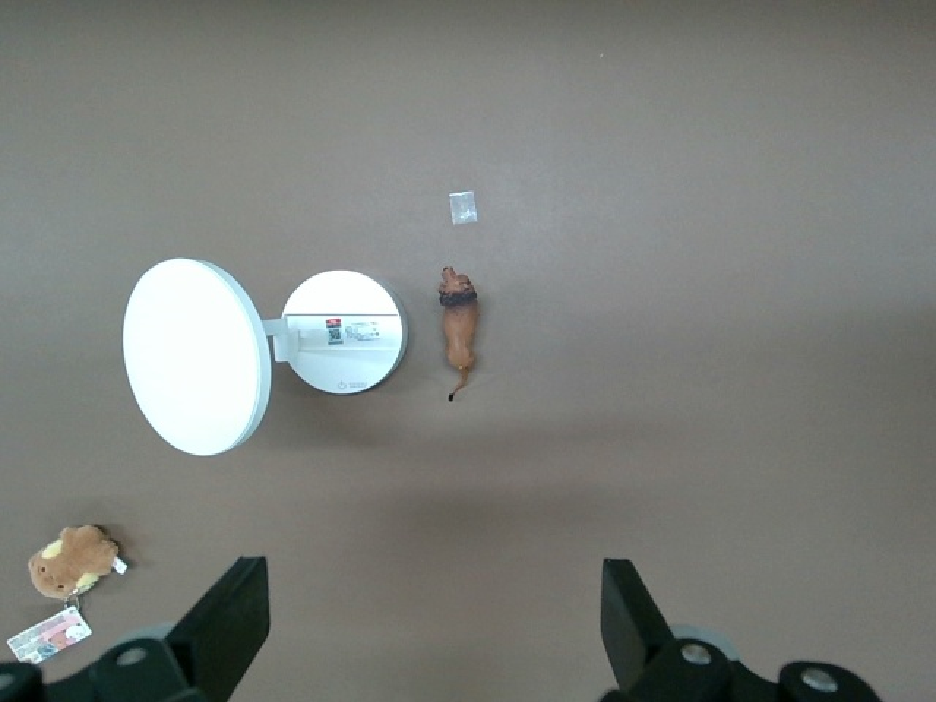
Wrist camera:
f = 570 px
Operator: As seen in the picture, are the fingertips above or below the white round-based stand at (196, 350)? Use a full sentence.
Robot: In the picture, the fingertips are below the white round-based stand at (196, 350).
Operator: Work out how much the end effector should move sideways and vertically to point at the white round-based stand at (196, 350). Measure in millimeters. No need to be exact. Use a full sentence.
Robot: 150 millimeters to the left and 52 millimeters up should do it.
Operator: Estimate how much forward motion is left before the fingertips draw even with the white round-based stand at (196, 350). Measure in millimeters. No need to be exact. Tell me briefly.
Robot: The white round-based stand at (196, 350) is 168 millimeters ahead.
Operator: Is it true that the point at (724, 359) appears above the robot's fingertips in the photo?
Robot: Yes.
